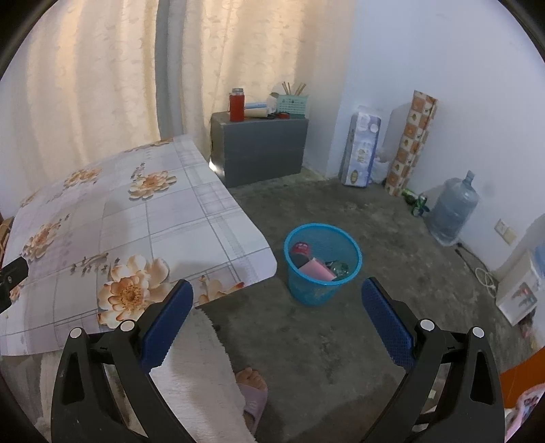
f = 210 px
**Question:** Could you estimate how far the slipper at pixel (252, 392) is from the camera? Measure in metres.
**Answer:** 0.413m

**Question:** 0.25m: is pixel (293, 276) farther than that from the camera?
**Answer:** Yep

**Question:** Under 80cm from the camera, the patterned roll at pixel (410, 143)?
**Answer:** Nope

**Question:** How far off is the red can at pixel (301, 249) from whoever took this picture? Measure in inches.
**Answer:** 25.8in

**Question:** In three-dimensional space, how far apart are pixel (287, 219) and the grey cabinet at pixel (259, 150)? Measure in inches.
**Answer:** 16.9in

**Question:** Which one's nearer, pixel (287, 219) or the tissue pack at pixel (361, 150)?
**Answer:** Pixel (287, 219)

